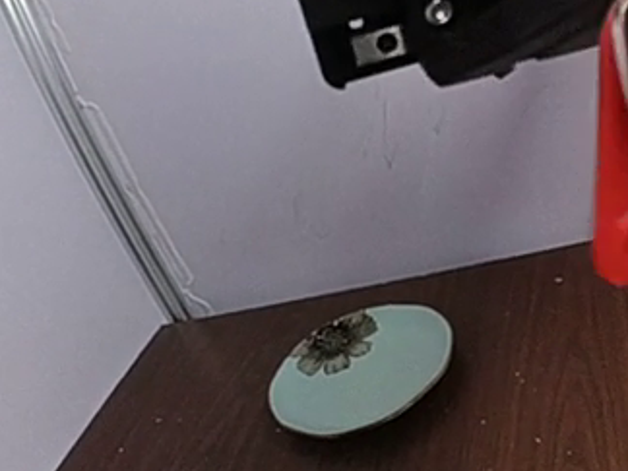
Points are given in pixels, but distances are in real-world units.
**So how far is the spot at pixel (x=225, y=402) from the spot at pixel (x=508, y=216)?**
15.9 in

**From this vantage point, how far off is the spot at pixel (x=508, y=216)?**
30.4 in

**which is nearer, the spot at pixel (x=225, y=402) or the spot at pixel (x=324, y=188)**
the spot at pixel (x=225, y=402)

